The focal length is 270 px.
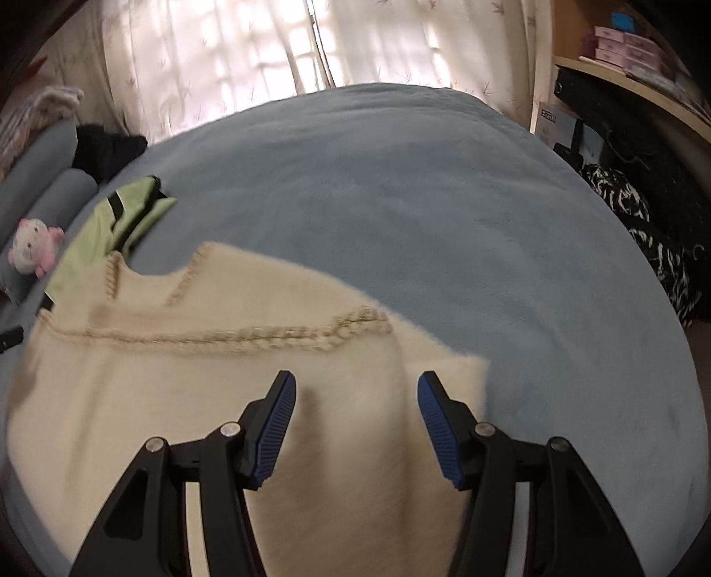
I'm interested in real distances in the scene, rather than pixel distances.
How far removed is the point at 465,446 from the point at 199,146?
0.82 metres

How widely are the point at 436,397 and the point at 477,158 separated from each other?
1.265 feet

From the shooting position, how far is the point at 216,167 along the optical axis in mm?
419

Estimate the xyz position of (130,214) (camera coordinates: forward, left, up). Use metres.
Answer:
(0.315, 0.370, 0.150)

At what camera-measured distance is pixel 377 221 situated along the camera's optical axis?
26.1 centimetres

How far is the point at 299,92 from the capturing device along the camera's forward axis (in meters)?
0.83

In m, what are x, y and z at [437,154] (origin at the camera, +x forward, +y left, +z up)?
(0.345, -0.120, 0.222)

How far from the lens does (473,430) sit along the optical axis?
70mm

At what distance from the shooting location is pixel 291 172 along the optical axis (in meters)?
0.35

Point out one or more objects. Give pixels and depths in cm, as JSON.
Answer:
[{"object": "bed", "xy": [444, 231], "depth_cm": 24.3}]

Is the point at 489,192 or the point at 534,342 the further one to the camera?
the point at 489,192

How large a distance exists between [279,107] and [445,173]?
0.71 meters

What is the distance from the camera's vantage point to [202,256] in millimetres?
230

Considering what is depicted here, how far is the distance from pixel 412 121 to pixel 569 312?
46.2 cm

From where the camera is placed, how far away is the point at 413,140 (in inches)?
15.00

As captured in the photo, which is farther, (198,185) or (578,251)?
(198,185)

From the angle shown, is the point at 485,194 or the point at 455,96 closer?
the point at 485,194

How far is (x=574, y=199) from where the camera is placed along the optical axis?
0.889ft
